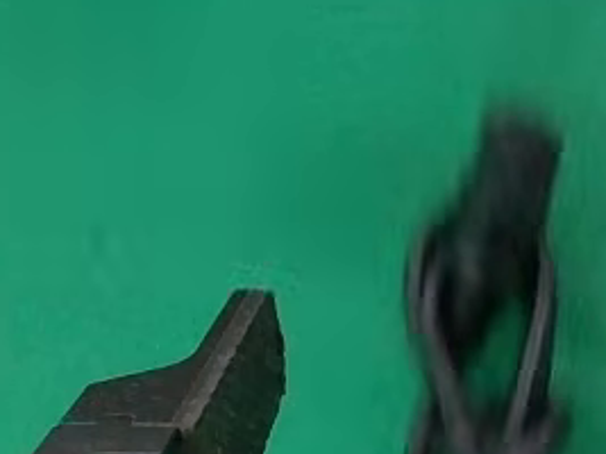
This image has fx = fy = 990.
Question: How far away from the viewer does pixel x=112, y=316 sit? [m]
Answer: roughly 0.283 metres

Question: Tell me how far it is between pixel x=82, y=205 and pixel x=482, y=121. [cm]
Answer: roughly 11.1 centimetres

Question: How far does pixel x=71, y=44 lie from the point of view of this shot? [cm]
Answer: roughly 29.6 centimetres

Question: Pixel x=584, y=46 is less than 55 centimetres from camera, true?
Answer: yes

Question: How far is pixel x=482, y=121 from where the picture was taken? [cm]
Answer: roughly 25.9 centimetres

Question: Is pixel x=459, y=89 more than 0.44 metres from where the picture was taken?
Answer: no

